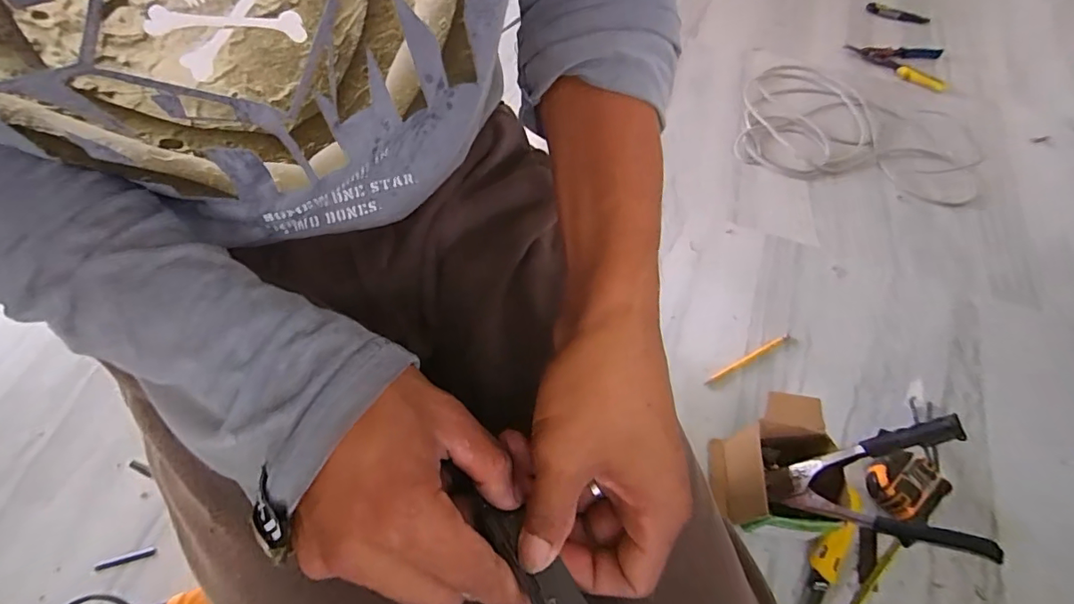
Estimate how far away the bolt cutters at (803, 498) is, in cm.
62.9
